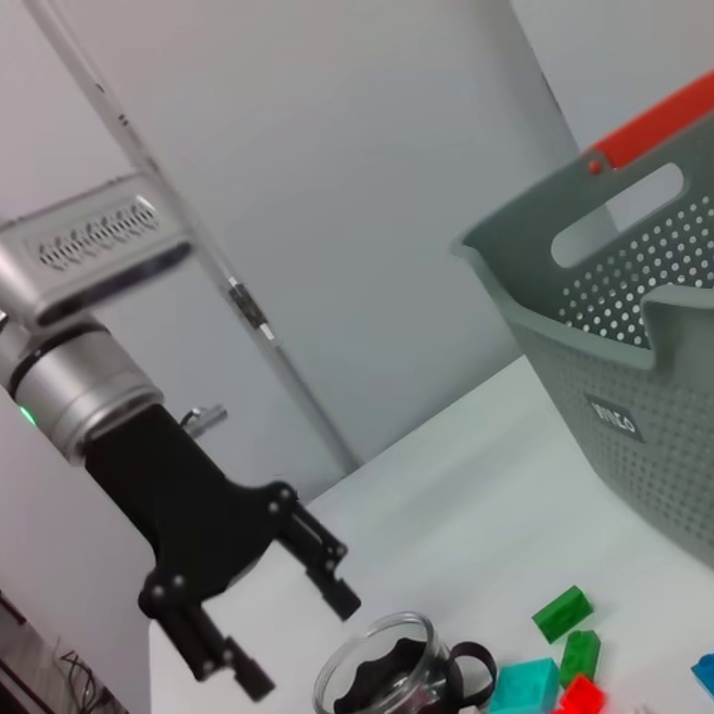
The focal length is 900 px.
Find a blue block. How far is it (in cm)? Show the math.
Location: (527, 687)
Edge pixels: (497, 686), (558, 686)
Span in pixels = 558 - 497 = 61 px
True span ≈ 3.3 cm
Distance = focal length · true span / span in pixels = 900 · 3.3 / 61 = 48.7 cm
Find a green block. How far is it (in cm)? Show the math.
Location: (570, 609)
Edge pixels: (542, 630), (585, 596)
Span in pixels = √((585 - 542)² + (630 - 596)²) = 55 px
True span ≈ 3.0 cm
Distance = focal length · true span / span in pixels = 900 · 3.0 / 55 = 49.1 cm
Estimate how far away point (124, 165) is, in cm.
75.2
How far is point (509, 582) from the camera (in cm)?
56.8
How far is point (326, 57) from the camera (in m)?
0.796
